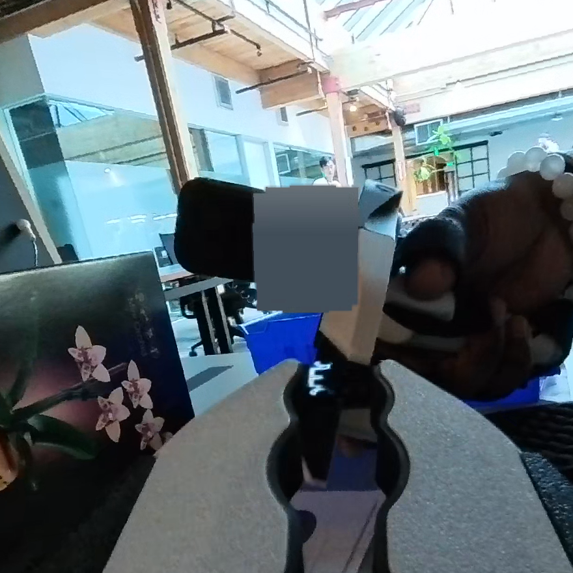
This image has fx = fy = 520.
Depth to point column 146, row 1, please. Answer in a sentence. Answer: The z-distance from the camera to point column 146, row 1 is 472.9 cm.
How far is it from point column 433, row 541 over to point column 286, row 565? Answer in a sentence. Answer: From point column 433, row 541 to point column 286, row 565 it is 2.2 cm.
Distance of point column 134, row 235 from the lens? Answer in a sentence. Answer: Measured from the camera, point column 134, row 235 is 534.7 cm away.
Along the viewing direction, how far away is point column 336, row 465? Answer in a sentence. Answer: The camera sees point column 336, row 465 at a depth of 40.5 cm.
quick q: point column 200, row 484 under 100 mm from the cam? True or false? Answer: true
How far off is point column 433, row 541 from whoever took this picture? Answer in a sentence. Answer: The camera is separated from point column 433, row 541 by 6.9 cm.
